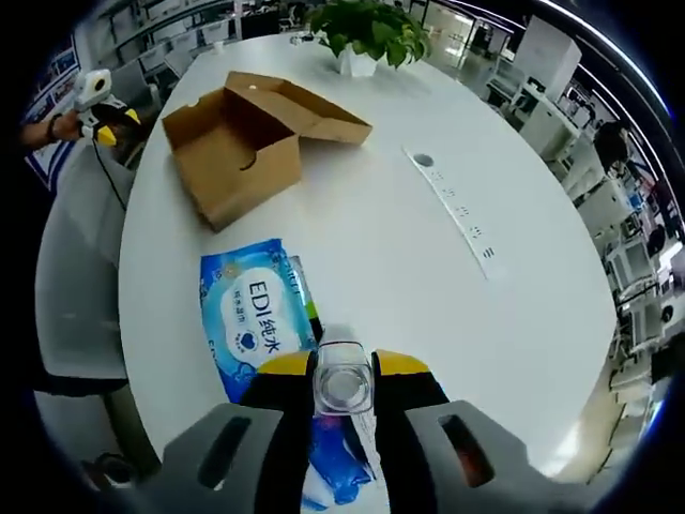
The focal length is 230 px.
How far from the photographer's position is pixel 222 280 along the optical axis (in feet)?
0.72

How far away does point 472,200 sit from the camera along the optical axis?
1.198ft

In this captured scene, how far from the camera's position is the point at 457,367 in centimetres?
23.9

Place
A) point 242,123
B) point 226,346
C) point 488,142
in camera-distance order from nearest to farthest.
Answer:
point 226,346
point 242,123
point 488,142

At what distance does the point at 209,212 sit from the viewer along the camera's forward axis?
0.24 meters

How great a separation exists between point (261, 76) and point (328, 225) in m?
0.41

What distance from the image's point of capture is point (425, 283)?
0.29m

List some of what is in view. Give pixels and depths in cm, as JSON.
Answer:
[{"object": "socket strip", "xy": [455, 203], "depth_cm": 35.4}, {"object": "box", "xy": [238, 145], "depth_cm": 36.4}, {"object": "packet", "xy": [254, 311], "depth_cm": 21.0}]

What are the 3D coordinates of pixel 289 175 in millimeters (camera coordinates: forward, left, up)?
(309, 78, 114)

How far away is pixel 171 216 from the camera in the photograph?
28.8 cm

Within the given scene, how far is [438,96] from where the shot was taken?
0.57 metres

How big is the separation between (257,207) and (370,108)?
0.38 metres

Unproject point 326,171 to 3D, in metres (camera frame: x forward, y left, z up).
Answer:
(0.351, 0.027, 0.133)

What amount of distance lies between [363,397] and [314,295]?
190 millimetres

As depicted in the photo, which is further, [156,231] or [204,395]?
[156,231]

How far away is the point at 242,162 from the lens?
344mm

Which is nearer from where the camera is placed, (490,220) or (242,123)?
(490,220)

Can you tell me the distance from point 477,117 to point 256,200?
73.8 centimetres
